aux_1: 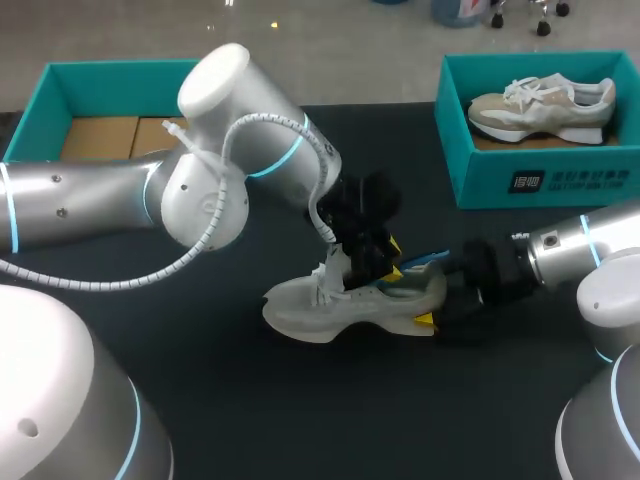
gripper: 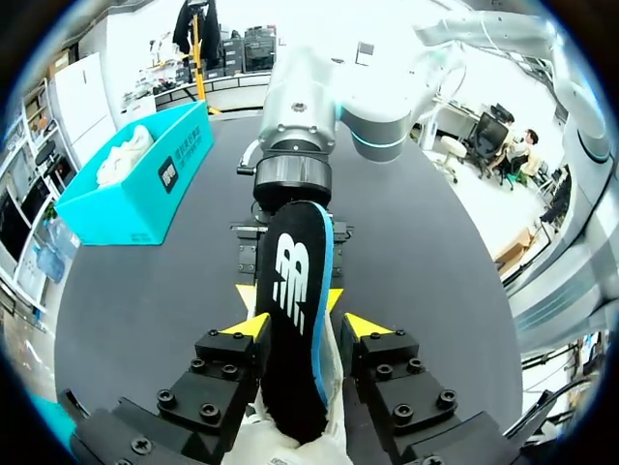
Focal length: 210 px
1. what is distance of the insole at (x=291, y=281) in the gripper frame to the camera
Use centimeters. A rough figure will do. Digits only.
11
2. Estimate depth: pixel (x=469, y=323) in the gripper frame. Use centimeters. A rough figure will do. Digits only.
23
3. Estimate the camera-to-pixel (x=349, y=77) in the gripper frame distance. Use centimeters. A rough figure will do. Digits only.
21
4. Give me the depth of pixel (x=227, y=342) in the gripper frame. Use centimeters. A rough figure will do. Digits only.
7
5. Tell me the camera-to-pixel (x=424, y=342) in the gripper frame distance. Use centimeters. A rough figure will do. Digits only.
22
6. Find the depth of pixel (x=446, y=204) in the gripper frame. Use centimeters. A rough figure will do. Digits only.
40
